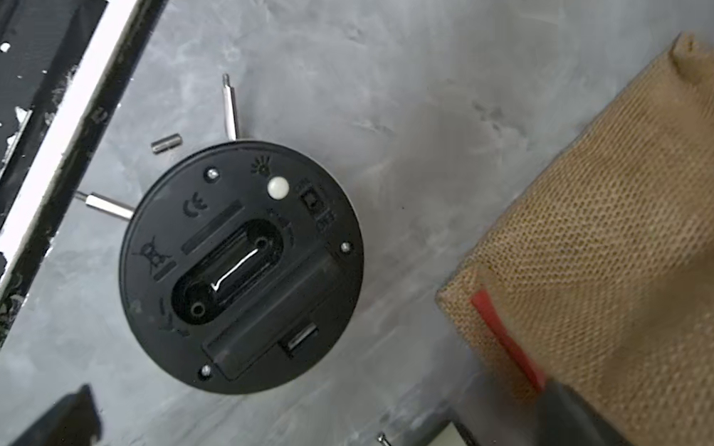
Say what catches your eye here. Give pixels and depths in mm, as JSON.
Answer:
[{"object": "black alarm clock", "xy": [243, 267], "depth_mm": 173}, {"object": "small loose pin", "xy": [169, 142], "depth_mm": 194}]

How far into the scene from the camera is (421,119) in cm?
22.8

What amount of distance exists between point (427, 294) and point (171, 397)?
12.8 cm

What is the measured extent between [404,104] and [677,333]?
0.126 metres

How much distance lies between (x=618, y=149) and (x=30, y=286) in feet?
0.883

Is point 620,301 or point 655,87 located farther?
point 655,87

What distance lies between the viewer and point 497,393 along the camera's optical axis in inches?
10.85

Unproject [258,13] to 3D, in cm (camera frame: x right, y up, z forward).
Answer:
(-4.2, 8.4, 19.3)

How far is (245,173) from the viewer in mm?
165

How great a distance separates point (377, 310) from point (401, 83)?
10.2 cm

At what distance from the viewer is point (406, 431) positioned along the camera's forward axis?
26.4 centimetres

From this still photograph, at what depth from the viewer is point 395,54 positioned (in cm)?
21.6

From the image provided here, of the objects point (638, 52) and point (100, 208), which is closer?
point (100, 208)

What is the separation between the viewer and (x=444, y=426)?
0.270 metres

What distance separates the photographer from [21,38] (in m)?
0.167

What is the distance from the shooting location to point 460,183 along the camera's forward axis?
0.242 metres

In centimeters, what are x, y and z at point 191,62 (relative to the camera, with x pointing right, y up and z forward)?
(-7.0, 6.3, 18.9)

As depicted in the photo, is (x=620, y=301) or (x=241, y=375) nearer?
(x=241, y=375)
